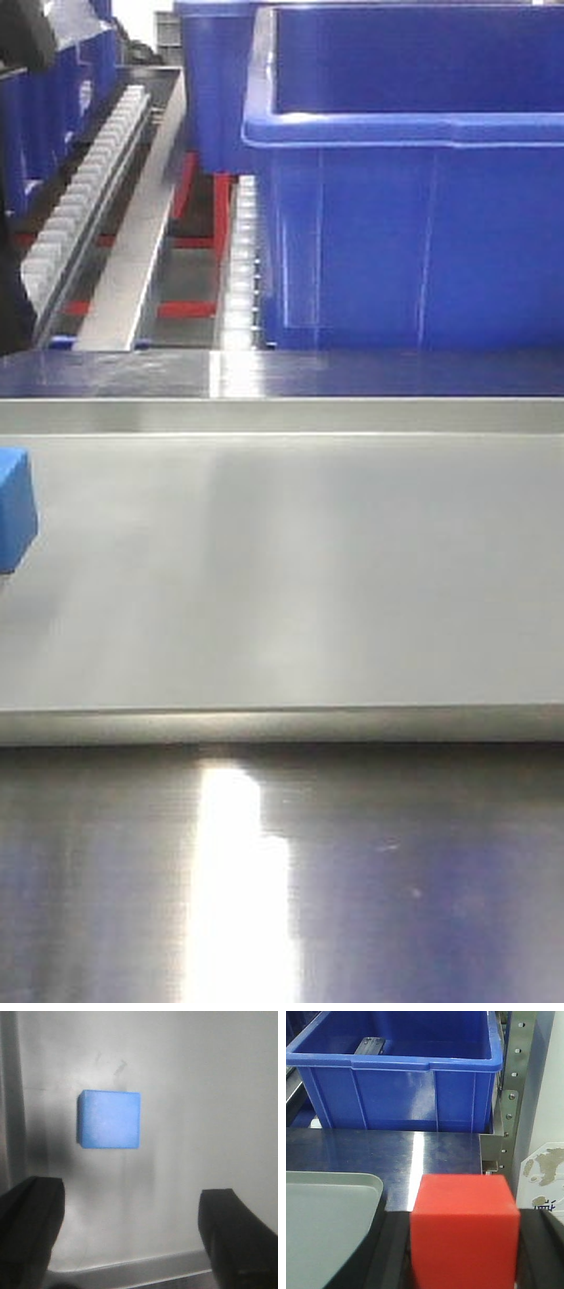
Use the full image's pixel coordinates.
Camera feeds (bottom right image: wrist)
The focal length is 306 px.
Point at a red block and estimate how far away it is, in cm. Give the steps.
Location: (465, 1236)
Endpoints: (410, 1238), (518, 1238)
Size in pixels = 518 - 410 = 108 px
Actual size ≈ 3.0 cm
Distance from the camera = focal length · actual size / size in pixels = 306 · 3.0 / 108 = 8.5 cm
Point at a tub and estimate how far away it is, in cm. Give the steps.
Location: (397, 1080)
Endpoints: (298, 1071), (499, 1071)
Size in pixels = 499 - 298 = 201 px
Actual size ≈ 32.2 cm
Distance from the camera = focal length · actual size / size in pixels = 306 · 32.2 / 201 = 49.0 cm
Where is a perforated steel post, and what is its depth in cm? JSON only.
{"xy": [512, 1096], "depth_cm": 66.5}
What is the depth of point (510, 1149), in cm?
75.9
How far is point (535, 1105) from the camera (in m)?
0.773
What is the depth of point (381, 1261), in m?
0.078
